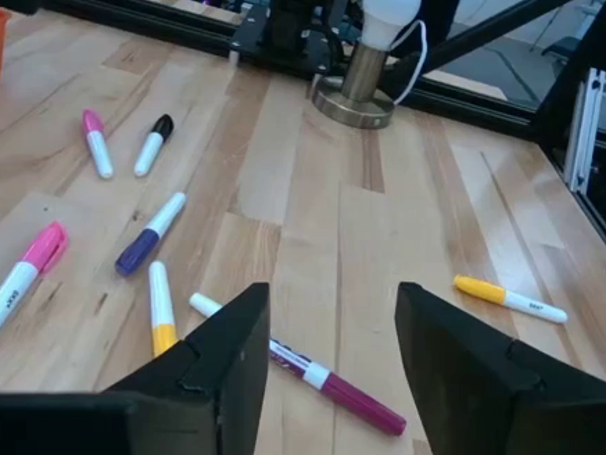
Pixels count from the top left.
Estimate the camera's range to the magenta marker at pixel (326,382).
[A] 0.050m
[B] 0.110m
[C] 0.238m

[C] 0.238m

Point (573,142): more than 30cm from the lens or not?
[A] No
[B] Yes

[B] Yes

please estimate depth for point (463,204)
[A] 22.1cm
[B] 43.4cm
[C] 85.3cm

[B] 43.4cm

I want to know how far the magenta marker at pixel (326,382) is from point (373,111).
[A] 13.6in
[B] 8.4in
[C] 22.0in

[A] 13.6in

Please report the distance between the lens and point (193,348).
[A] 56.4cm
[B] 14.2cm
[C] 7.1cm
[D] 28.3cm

[C] 7.1cm

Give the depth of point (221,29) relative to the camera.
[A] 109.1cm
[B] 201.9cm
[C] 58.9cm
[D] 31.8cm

[C] 58.9cm

